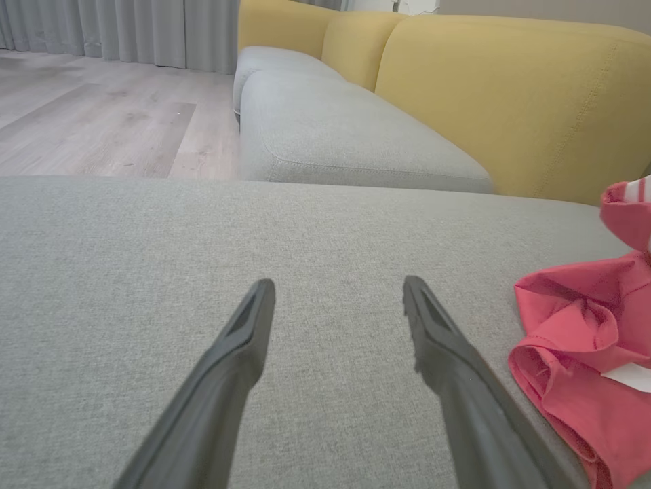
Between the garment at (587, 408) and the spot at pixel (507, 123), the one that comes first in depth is the garment at (587, 408).
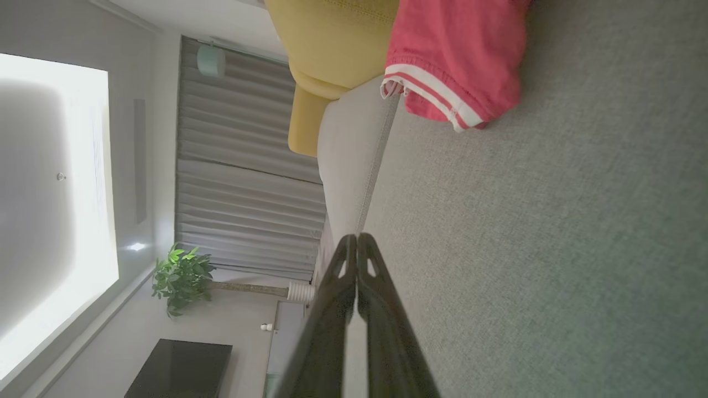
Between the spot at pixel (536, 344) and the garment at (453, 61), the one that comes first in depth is the spot at pixel (536, 344).
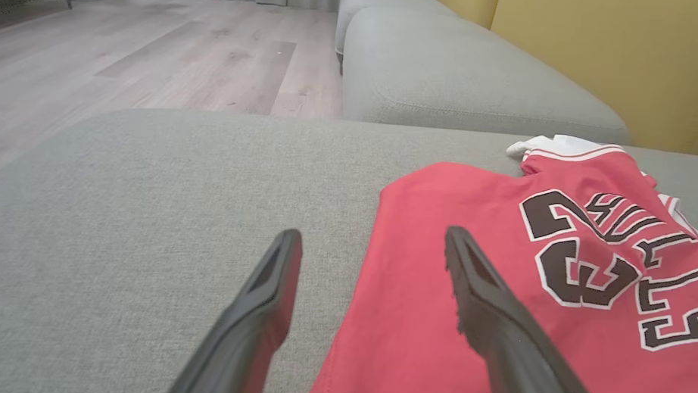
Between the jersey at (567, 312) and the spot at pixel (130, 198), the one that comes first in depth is the jersey at (567, 312).
